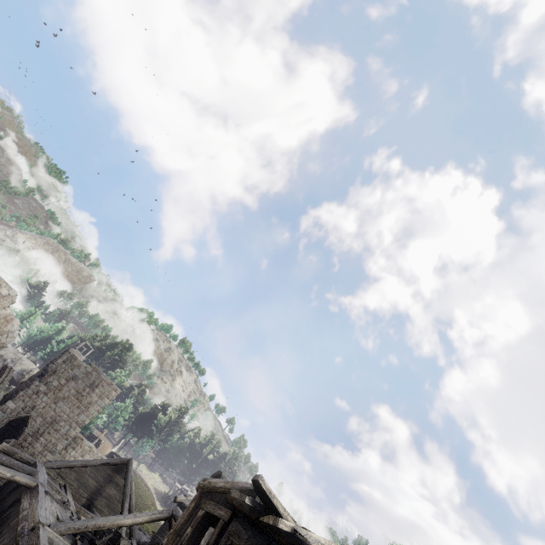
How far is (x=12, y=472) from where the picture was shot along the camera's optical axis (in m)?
13.9

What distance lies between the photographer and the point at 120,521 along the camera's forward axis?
12.5 metres

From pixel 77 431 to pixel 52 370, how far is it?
311 inches

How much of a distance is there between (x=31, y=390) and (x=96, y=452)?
8.76 m

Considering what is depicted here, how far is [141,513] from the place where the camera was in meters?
13.1

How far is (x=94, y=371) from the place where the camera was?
26.7m

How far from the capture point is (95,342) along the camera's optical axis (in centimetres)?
7181

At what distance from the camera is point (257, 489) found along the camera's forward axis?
608 centimetres

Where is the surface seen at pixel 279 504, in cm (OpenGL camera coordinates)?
(16, -505, -593)

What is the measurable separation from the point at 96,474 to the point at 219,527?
18.8 metres

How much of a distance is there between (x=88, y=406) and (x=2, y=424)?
19.1 ft

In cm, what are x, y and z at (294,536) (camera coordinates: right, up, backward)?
(44, -529, -546)

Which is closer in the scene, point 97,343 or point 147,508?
point 147,508

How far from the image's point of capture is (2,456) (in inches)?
602

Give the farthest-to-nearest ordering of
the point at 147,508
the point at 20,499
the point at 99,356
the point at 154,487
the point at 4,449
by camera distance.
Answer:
the point at 99,356 → the point at 154,487 → the point at 147,508 → the point at 4,449 → the point at 20,499

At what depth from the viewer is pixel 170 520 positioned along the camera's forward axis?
541 inches

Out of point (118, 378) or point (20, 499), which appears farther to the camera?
point (118, 378)

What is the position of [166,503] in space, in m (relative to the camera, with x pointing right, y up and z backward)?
(-20.06, -43.75, -51.56)

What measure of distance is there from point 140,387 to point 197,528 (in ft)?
244

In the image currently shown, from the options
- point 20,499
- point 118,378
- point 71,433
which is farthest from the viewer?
point 118,378

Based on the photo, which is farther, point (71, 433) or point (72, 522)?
point (71, 433)

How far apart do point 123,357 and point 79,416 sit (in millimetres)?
46921

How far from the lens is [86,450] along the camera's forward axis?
2597 cm
